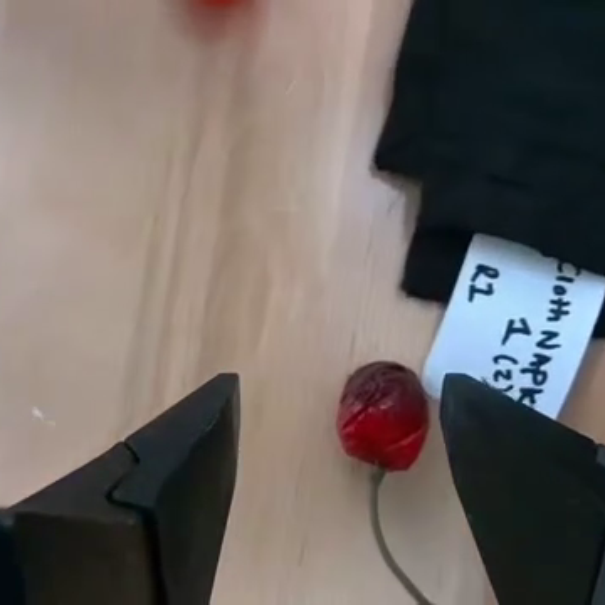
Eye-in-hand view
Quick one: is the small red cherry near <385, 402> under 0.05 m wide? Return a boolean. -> true
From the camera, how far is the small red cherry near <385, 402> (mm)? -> 120 mm
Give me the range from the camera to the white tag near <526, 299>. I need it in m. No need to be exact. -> 0.13 m
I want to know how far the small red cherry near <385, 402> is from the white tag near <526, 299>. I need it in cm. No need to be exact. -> 5 cm
